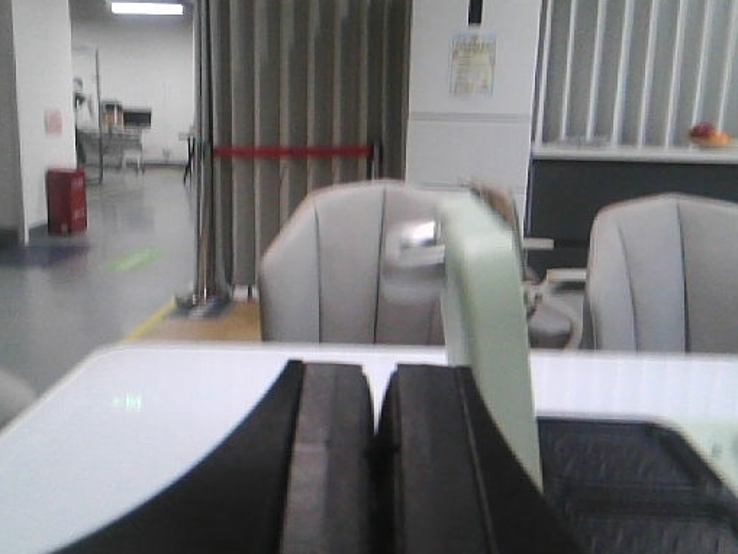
Q: Would the surface at (402, 273) be more than 200 millimeters from the camera in this shot? Yes or no?
A: yes
Q: which is nearer, the surface at (319, 511) or the surface at (80, 495)
A: The surface at (319, 511) is closest.
Q: What's the range from the camera to the surface at (651, 328) (millimeters)?
A: I'd estimate 1379 millimeters.
Q: What's the camera depth reading for the surface at (689, 409) (millimeters)?
A: Around 772 millimeters.
Q: For this image, determine the depth of the surface at (152, 396). In millimeters, please.
A: Roughly 776 millimeters from the viewpoint.
Q: Not the pixel distance, the real one: how far is the surface at (152, 396) from the surface at (154, 399) (millimeters)?
A: That's roughly 10 millimeters.
